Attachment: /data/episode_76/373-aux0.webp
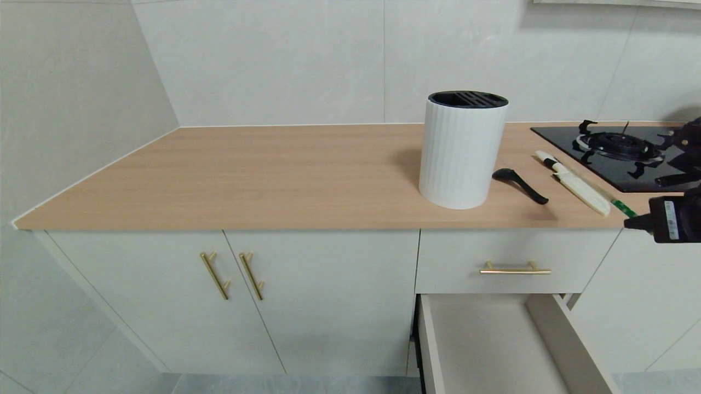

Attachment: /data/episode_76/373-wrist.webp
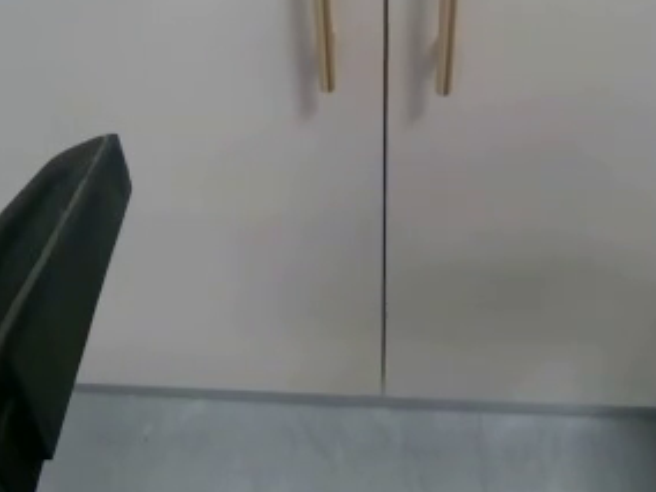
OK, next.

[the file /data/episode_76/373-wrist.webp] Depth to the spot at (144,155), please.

Approximately 59.8 cm.

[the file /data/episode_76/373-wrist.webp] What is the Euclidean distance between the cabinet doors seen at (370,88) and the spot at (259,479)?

Approximately 53.5 cm.

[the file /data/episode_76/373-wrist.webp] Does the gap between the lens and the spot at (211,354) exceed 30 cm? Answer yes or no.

Yes.

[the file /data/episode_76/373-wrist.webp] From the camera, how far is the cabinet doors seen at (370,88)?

Approximately 52.8 cm.

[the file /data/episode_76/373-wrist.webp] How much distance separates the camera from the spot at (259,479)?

Approximately 89.3 cm.

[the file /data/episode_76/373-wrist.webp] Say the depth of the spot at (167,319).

Approximately 76.4 cm.

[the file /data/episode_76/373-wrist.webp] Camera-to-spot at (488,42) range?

Approximately 49.1 cm.

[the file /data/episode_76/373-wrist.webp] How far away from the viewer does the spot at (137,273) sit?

Approximately 71.2 cm.

